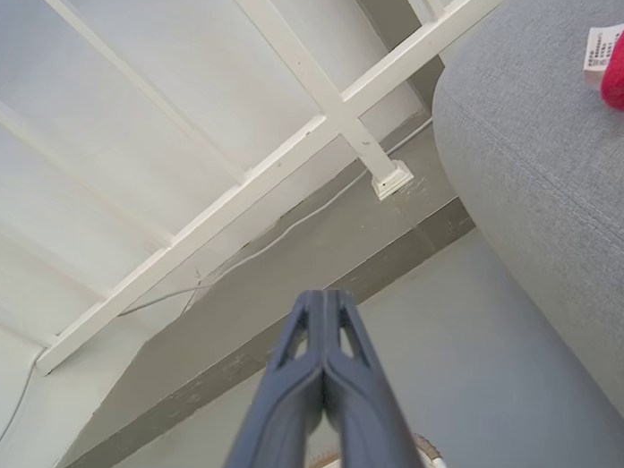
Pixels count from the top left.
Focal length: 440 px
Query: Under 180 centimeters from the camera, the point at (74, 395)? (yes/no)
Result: Yes
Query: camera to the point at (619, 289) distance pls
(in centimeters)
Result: 20.9 centimeters
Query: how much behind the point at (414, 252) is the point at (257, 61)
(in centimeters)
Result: 17.5 centimeters
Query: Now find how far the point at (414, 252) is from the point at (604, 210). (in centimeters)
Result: 49.2 centimeters
